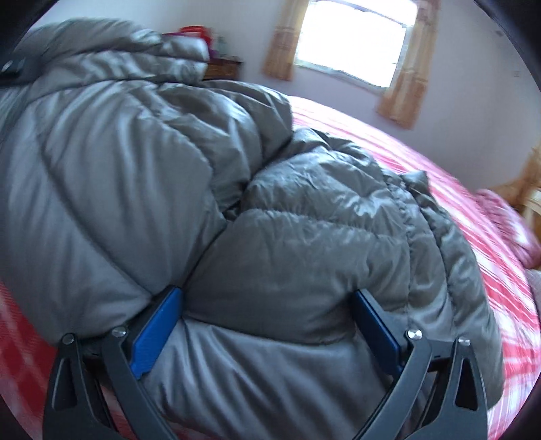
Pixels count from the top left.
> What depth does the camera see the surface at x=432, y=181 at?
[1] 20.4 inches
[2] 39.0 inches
1
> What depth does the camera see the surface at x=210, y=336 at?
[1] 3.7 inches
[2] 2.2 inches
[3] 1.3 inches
1
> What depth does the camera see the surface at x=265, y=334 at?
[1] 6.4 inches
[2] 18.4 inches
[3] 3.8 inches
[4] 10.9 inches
3
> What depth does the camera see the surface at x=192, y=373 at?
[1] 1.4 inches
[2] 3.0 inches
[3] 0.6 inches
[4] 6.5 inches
2
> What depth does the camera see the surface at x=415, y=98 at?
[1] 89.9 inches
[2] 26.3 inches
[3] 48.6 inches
3
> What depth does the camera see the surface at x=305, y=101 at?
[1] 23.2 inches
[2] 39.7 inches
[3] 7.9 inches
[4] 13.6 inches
2
